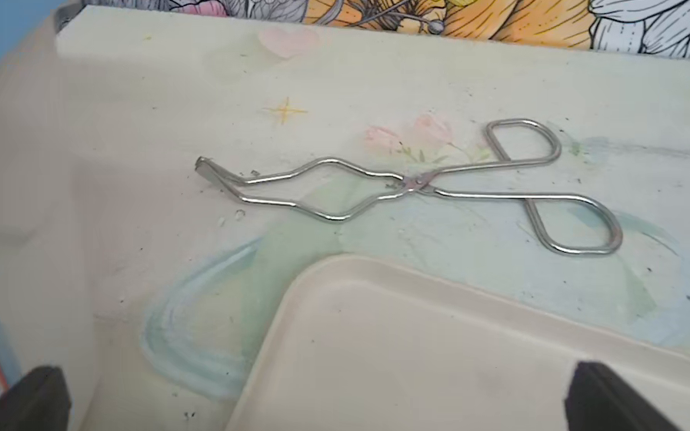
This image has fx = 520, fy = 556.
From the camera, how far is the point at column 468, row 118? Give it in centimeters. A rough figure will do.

36 cm

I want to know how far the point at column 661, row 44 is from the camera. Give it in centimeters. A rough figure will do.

46 cm

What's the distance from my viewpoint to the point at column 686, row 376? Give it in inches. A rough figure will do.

9 in

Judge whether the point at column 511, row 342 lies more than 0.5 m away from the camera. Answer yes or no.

no

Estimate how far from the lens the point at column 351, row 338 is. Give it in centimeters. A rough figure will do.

24 cm

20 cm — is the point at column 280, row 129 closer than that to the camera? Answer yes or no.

no

